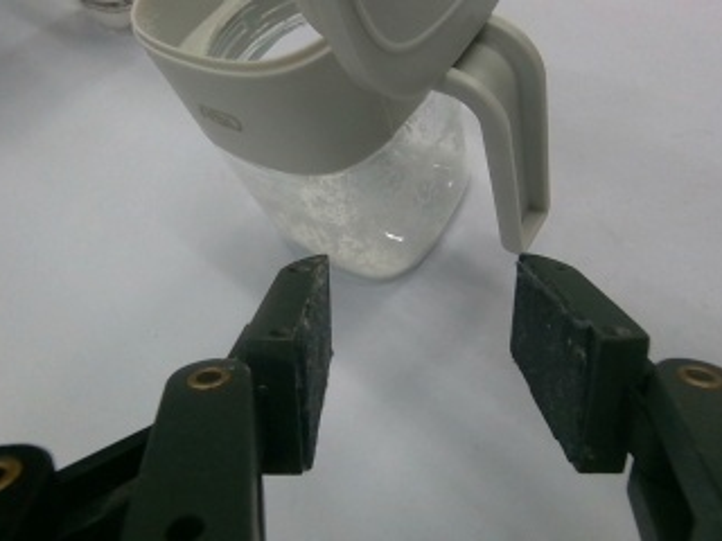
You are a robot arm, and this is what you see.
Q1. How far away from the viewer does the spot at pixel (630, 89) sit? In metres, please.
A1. Approximately 0.206 m.

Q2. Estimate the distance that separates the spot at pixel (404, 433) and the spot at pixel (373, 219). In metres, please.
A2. They're about 0.072 m apart.

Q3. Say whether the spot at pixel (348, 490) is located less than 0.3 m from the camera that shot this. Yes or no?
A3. yes

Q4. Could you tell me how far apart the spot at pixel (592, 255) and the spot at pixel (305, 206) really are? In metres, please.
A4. roughly 0.104 m

